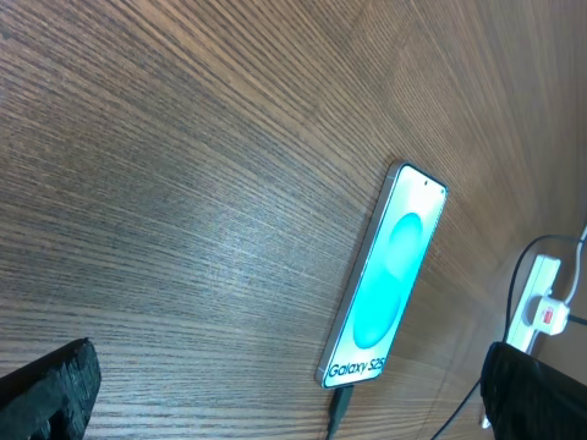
- depth from camera for the phone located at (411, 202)
Measure in m.
- 0.248 meters
- Is the phone on the gripper's right or left side?
- Right
